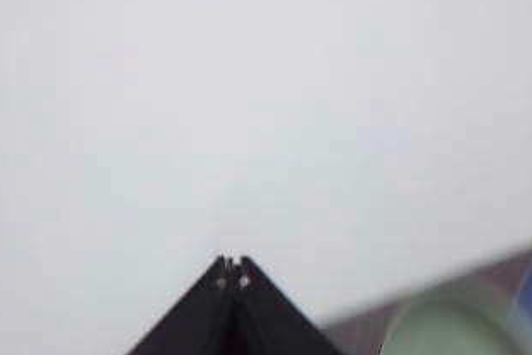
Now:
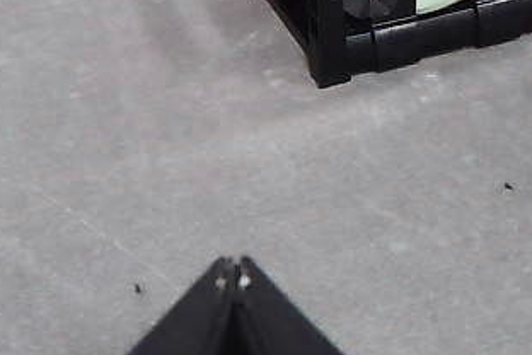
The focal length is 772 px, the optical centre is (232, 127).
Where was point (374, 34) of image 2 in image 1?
out of view
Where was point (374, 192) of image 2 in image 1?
out of view
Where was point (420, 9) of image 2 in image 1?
out of view
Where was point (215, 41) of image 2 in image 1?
out of view
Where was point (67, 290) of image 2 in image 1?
out of view
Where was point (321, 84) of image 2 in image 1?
out of view
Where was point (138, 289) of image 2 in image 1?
out of view
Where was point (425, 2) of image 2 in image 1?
out of view
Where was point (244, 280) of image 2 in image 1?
on the gripper
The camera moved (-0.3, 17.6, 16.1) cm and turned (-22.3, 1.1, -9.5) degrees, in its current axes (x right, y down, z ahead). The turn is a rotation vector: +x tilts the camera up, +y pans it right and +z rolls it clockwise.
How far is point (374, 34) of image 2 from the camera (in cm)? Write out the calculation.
Same point in image 1: out of view, so can't triangulate
Depth ≈ 36.5 cm
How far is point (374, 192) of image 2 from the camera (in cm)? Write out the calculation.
Same point in image 1: out of view, so can't triangulate
Depth ≈ 30.2 cm
